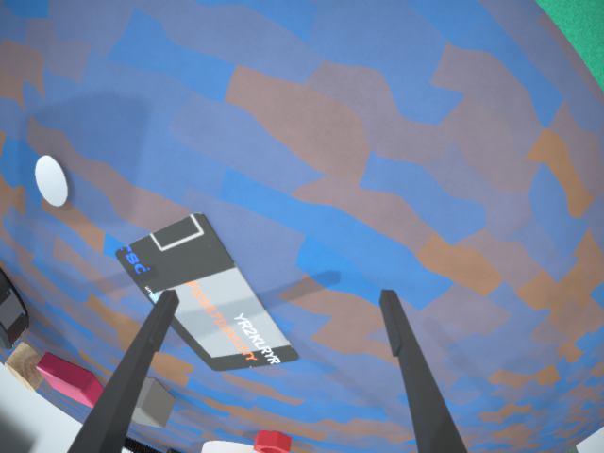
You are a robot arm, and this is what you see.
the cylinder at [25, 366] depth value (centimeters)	17.8
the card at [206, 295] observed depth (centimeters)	11.9
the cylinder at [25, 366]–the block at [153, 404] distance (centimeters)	17.9
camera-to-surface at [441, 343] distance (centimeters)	12.4
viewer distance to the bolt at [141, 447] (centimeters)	23.3
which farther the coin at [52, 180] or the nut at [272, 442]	nut
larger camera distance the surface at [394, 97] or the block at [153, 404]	block at [153, 404]
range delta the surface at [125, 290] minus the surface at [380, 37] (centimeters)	5.6
